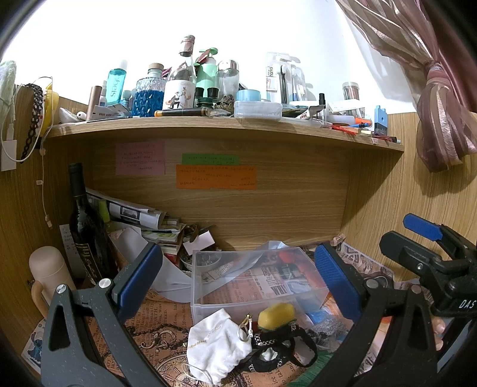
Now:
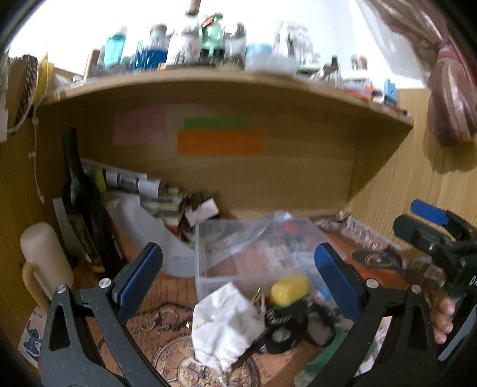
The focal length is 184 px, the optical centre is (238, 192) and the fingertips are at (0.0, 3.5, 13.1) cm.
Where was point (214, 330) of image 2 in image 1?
[206, 350]
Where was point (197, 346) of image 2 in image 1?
[191, 363]
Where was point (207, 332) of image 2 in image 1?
[200, 351]
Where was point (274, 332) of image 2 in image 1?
[262, 353]
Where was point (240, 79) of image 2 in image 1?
[230, 126]
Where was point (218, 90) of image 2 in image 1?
[212, 131]
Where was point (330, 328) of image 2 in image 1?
[314, 352]
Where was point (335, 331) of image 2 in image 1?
[318, 354]
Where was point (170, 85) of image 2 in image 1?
[167, 129]
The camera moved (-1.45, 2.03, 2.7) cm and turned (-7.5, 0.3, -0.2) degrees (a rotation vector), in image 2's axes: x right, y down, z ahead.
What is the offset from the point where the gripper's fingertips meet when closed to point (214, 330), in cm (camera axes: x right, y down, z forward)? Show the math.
In image 1: (206, 350)
Lens distortion: too large to triangulate
Depth: about 16.6 cm
Right of the camera: about -2.8 cm
Down from the camera: about 16.0 cm
From the fingertips = (right, down, depth) - fingertips = (-2.8, 16.0, 16.6) - (0.0, 3.5, 13.1) = (-2.8, 12.5, 3.5) cm
Between the fingers? no
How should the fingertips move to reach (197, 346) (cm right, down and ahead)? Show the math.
In image 1: (191, 363)
Lens distortion: too large to triangulate
Depth: about 15.7 cm
Right of the camera: about -4.9 cm
Down from the camera: about 18.4 cm
From the fingertips = (right, down, depth) - fingertips = (-4.9, 18.4, 15.7) - (0.0, 3.5, 13.1) = (-4.9, 14.9, 2.6) cm
Between the fingers? no
